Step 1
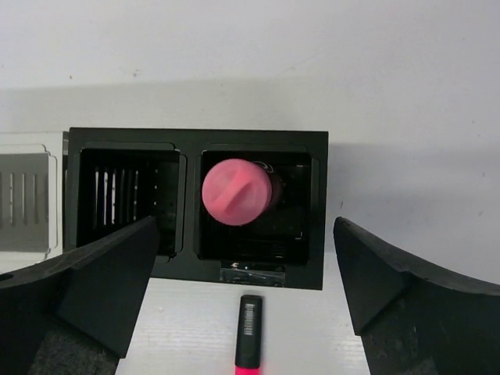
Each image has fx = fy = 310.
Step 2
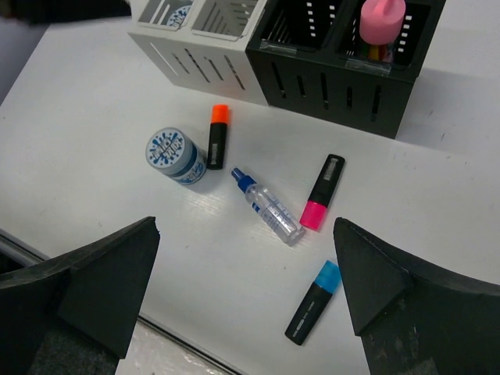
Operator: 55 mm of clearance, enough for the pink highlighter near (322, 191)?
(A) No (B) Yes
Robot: B
